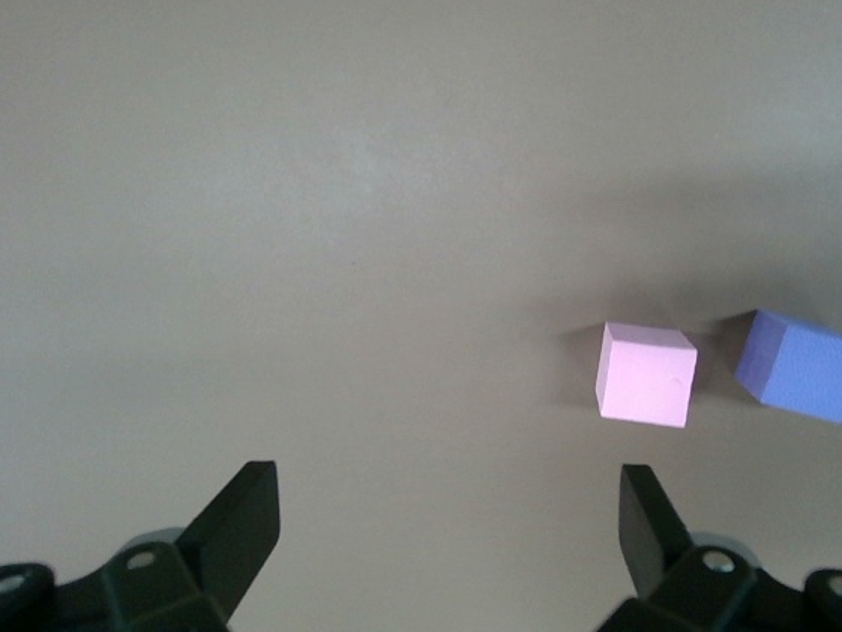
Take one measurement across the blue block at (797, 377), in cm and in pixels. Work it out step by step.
Real size ≈ 6.4 cm
Edge pixels: (787, 408), (814, 325)
Apparent size = √((814 - 787)² + (408 - 325)²) = 87 px
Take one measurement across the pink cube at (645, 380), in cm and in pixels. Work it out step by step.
Real size ≈ 7.3 cm
Edge pixels: (640, 420), (652, 328)
Apparent size = √((652 - 640)² + (420 - 328)²) = 93 px
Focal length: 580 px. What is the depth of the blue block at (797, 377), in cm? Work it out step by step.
Distance from the camera = focal length · real size / apparent size = 580 · 6.4 / 87 = 42.7 cm
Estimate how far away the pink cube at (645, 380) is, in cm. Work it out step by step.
Distance from the camera = focal length · real size / apparent size = 580 · 7.3 / 93 = 45.5 cm
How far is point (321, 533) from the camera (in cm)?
54.0
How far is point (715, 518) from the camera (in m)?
0.505
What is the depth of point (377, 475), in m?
0.526
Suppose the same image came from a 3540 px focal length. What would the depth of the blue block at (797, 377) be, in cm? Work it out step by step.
Distance from the camera = focal length · real size / apparent size = 3540 · 6.4 / 87 = 260.4 cm
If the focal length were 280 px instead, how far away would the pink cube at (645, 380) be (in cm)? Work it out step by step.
Distance from the camera = focal length · real size / apparent size = 280 · 7.3 / 93 = 22.0 cm
